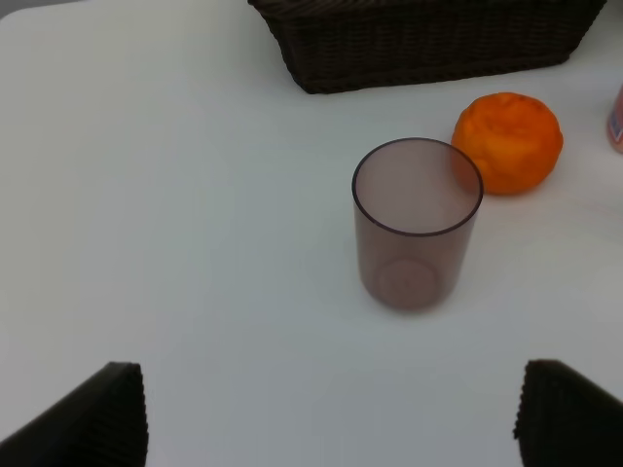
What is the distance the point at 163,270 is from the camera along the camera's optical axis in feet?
1.395

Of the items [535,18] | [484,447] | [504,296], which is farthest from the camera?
[535,18]

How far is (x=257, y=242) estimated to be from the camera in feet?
1.424

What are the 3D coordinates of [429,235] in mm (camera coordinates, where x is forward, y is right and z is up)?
(307, 62, -3)

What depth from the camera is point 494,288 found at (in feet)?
1.317

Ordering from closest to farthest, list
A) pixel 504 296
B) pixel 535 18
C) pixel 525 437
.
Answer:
pixel 525 437, pixel 504 296, pixel 535 18

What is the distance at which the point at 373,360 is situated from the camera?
0.377 metres

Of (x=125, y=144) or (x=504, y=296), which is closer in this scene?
(x=504, y=296)

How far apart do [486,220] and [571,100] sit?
0.147 meters

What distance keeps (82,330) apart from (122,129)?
7.32 inches

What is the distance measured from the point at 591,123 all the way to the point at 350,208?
8.24 inches

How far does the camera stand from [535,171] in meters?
0.421

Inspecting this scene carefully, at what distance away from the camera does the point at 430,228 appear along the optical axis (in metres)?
0.390

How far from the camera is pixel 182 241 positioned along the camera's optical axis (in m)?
0.439

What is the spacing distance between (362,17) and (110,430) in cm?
40.3

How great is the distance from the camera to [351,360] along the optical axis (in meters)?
0.378

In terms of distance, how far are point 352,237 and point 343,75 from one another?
15.1 centimetres

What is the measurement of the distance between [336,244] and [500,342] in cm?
12.9

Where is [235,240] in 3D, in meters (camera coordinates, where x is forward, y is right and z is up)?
(0.436, -0.056, -0.008)

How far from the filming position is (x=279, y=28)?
1.459ft

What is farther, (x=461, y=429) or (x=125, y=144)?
(x=125, y=144)

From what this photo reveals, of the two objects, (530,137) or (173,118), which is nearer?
(530,137)

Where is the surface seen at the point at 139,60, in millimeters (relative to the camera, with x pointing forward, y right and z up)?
(557, -160, 158)
